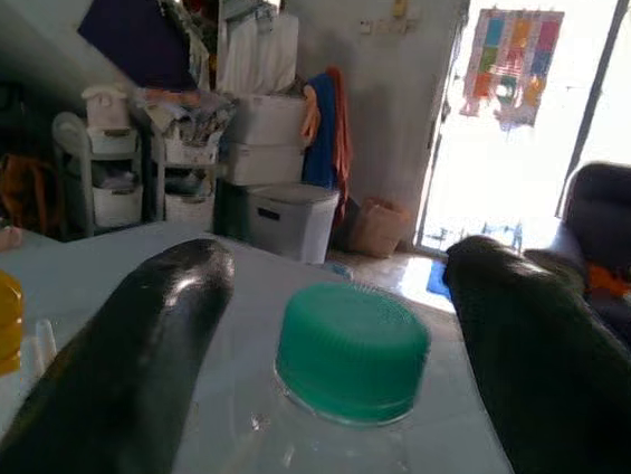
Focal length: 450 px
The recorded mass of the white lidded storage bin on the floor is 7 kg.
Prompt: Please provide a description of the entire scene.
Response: A clear bottle with a green screw cap stands on a pale tabletop between two dark gripper fingers. Behind it is a room with white storage containers, shelving carts and hanging fabrics along the wall. Bright light enters through a large glass opening on the right, where a multicoloured hanging is displayed.

Prompt: Camera distance of the green cap at 351,353 in centimeters?
Response: 8.2 cm

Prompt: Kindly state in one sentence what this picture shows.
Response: The picture shows a robotic or hand-held gripper positioned around a green-capped clear bottle on a table in a cluttered, sunlit room.

Prompt: What's the z-distance of the spot at pixel 198,245 from the camera in centimeters?
Response: 8.8 cm

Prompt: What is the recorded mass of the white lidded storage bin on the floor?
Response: The recorded mass of the white lidded storage bin is 7 kg.

